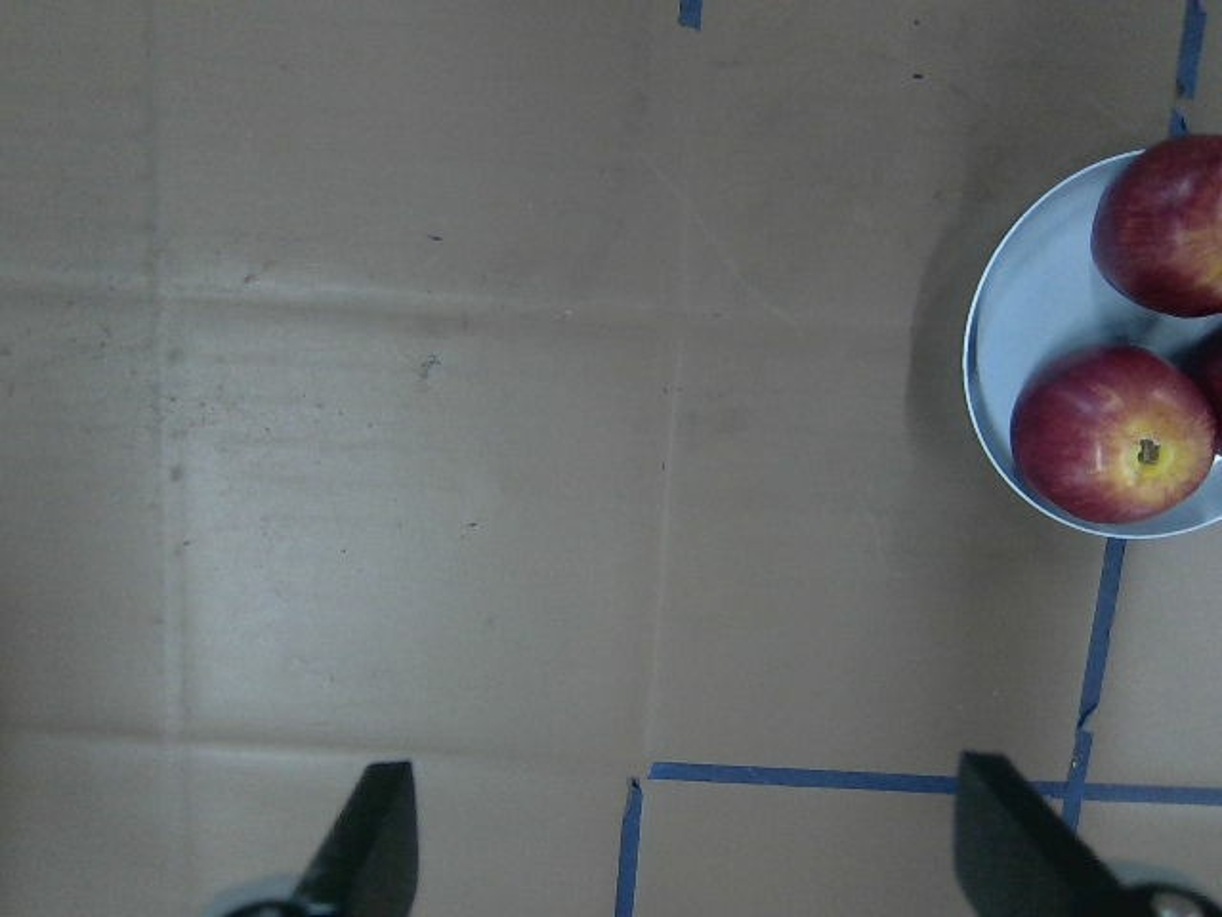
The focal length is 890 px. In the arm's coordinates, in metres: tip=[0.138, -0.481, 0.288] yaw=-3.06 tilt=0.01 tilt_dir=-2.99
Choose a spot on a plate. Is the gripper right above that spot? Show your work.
Plate: pixel (1045, 304)
Spot straight below the gripper: (636, 518)
Offset right in the picture ≈ 0.198 m
Offset up in the picture ≈ 0.100 m
Picture right, in the arm's axes = (cos(yaw), sin(yaw)) = (cos(-3.06), sin(-3.06)) = (-0.997, -0.082)
Picture up, in the arm's axes = (-sin(yaw), cos(yaw)) = (0.082, -0.997)
Move = offset right × picture right + offset up × picture up = 0.198 × (-0.997, -0.082) + 0.100 × (0.082, -0.997) = (-0.189, -0.116) m
Target = tip + move = (0.138, -0.481) + (-0.189, -0.116) = (-0.051, -0.597) m
Distance to move = √((-0.189)² + (-0.116)²) = 0.222 m
Lined up (within 0.02 m)? 0.222 ≥ 0.02, so no
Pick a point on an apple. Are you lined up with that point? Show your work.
Apple: pixel (1114, 428)
Spot straight below the gripper: (636, 518)
Offset right in the picture ≈ 0.199 m
Offset up in the picture ≈ 0.044 m
Picture right, in the arm's axes = (cos(yaw), sin(yaw)) = (cos(-3.06), sin(-3.06)) = (-0.997, -0.082)
Picture up, in the arm's axes = (-sin(yaw), cos(yaw)) = (0.082, -0.997)
Move = offset right × picture right + offset up × picture up = 0.199 × (-0.997, -0.082) + 0.044 × (0.082, -0.997) = (-0.195, -0.060) m
Target = tip + move = (0.138, -0.481) + (-0.195, -0.060) = (-0.057, -0.541) m
Distance to move = √((-0.195)² + (-0.060)²) = 0.204 m
Lined up (within 0.02 m)? 0.204 ≥ 0.02, so no
